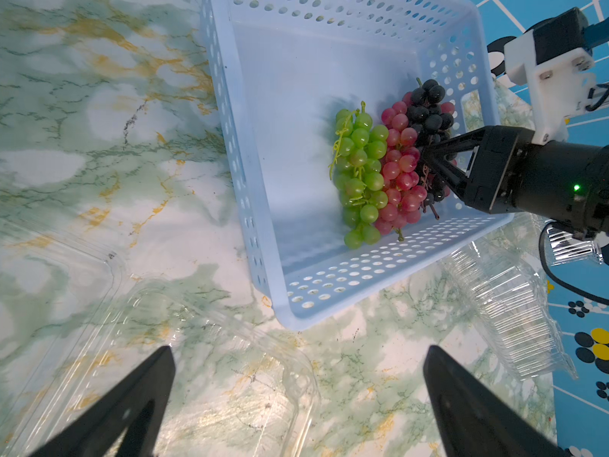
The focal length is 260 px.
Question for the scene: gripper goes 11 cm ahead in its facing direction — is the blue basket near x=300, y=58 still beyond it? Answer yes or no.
Yes
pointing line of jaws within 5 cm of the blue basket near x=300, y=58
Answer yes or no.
No
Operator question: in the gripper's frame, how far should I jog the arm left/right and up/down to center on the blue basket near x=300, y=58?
Right by 0.7 cm, up by 10.4 cm
